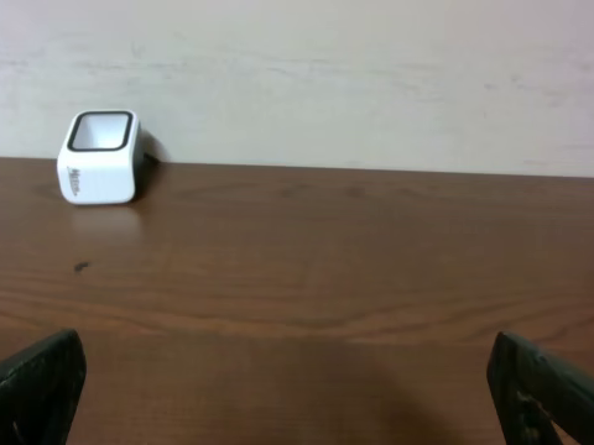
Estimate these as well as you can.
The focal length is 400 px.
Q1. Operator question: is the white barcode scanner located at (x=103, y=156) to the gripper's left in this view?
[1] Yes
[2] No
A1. [1]

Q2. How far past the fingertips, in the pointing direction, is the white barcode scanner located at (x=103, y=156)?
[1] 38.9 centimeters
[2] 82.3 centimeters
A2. [1]

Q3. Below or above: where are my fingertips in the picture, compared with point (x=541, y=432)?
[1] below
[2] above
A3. [2]

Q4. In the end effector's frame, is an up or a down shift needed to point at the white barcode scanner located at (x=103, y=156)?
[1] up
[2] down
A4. [2]

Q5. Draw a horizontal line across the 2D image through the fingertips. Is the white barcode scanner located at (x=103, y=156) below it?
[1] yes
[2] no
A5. [2]

